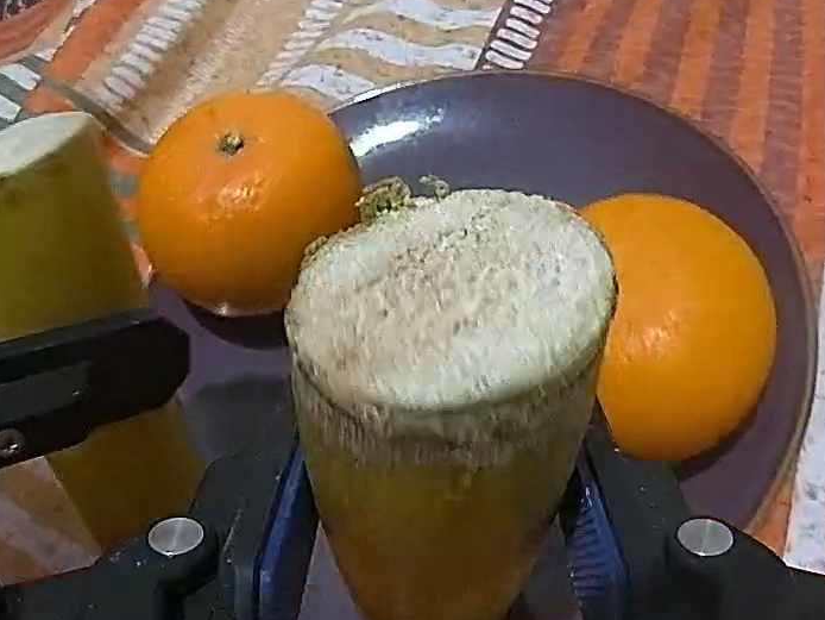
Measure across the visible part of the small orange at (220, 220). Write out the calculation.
Actual span ≈ 6.5 cm
Opposite edges: (167, 283), (317, 109)
Span in pixels = √((317 − 167)² + (283 − 109)²) = 230 px
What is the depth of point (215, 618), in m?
0.07
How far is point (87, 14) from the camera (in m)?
0.29
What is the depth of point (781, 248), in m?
0.18
